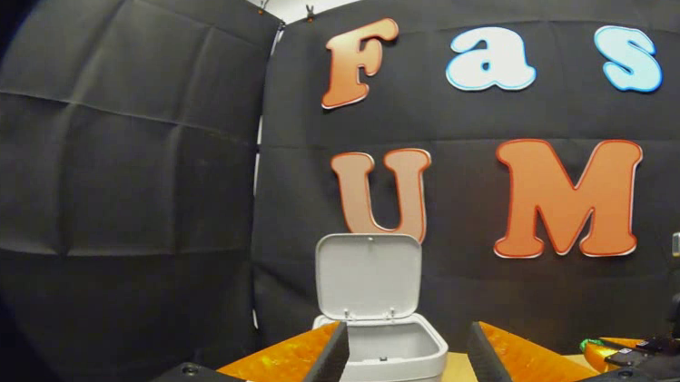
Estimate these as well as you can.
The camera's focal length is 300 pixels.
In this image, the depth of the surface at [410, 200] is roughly 807mm.
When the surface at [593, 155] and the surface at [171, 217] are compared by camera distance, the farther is the surface at [171, 217].
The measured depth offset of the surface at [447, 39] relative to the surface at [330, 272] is 193mm.
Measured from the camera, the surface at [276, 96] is 1166mm away.
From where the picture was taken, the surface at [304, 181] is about 1056mm away.
